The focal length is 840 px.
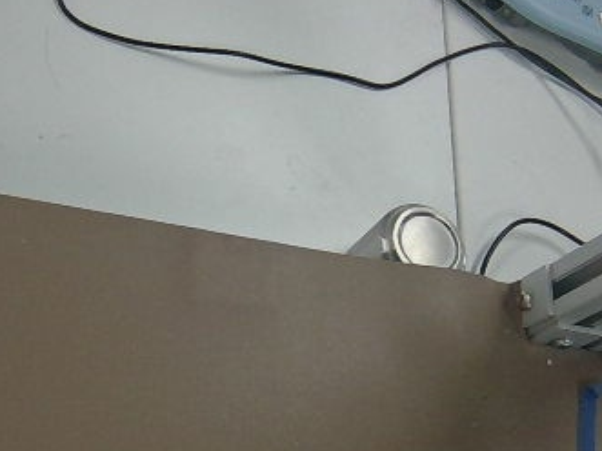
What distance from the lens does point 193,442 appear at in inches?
13.39

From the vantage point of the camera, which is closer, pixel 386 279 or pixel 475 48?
pixel 386 279

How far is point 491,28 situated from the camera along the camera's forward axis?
67.1 cm

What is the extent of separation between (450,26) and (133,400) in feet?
1.403

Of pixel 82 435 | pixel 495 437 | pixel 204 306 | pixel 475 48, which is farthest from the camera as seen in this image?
pixel 475 48

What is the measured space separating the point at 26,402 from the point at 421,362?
0.180 meters

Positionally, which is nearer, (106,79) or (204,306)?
(204,306)

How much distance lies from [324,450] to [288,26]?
0.336m

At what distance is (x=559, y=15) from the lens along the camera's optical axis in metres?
0.655

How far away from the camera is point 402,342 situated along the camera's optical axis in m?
0.397

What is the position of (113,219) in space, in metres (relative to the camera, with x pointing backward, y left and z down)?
(-0.368, 0.082, -0.003)

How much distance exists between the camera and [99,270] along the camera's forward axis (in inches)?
14.02

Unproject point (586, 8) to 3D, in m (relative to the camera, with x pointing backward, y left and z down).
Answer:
(-0.671, -0.213, -0.162)

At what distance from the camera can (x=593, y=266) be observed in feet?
1.271

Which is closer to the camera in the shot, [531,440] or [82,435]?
[82,435]

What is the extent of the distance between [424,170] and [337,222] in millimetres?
84

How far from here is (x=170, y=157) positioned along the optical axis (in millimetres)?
520

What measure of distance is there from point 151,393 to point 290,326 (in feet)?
0.236

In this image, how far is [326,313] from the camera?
0.389 metres

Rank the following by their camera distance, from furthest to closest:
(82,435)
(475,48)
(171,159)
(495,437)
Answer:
(475,48) → (171,159) → (495,437) → (82,435)

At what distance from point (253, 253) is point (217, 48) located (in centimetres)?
22.6

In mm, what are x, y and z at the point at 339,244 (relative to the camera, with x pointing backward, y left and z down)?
(-539, -24, 12)

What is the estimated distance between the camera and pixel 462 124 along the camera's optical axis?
0.622 m
